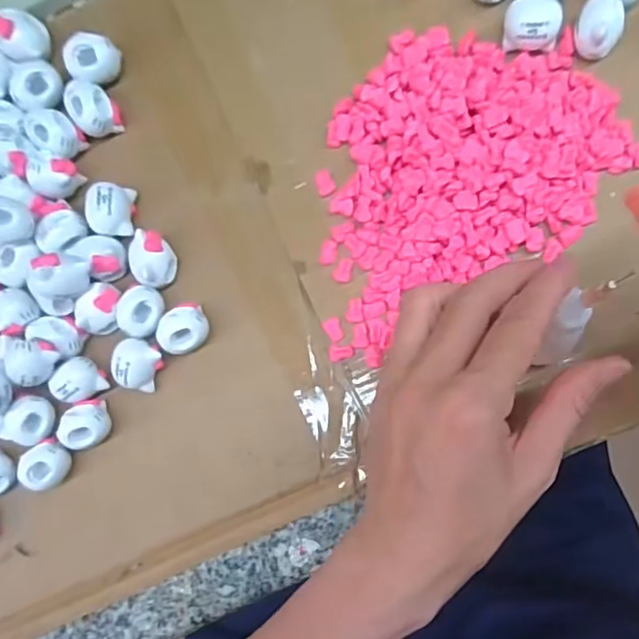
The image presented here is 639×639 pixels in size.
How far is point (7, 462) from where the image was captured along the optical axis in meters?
0.305

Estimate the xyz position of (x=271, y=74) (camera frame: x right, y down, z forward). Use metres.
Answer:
(-0.021, -0.118, 0.324)

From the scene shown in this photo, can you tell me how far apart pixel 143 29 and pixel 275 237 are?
0.127 metres

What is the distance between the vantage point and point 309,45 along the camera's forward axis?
0.325 metres

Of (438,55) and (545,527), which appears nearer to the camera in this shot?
(438,55)

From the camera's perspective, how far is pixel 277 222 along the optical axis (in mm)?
308

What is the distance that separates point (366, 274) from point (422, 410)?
109mm

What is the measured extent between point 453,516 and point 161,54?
278 mm

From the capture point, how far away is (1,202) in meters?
0.301

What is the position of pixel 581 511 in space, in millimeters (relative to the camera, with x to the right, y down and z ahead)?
(203, 148, 399)

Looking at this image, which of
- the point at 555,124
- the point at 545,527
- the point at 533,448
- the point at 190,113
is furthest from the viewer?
the point at 545,527

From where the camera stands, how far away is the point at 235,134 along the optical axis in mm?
321

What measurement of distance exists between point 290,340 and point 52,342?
0.387ft

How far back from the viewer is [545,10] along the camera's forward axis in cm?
29.0

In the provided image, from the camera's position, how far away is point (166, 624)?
0.292 m

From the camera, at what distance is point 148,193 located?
0.325 meters

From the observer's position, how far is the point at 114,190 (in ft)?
1.020

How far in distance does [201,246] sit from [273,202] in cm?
4.4

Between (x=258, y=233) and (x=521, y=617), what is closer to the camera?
(x=258, y=233)

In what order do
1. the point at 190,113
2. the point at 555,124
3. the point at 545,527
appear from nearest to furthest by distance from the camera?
1. the point at 555,124
2. the point at 190,113
3. the point at 545,527

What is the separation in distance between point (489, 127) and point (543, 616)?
12.34 inches

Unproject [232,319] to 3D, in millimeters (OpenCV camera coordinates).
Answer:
(-44, 3, 308)

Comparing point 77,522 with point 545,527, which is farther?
point 545,527
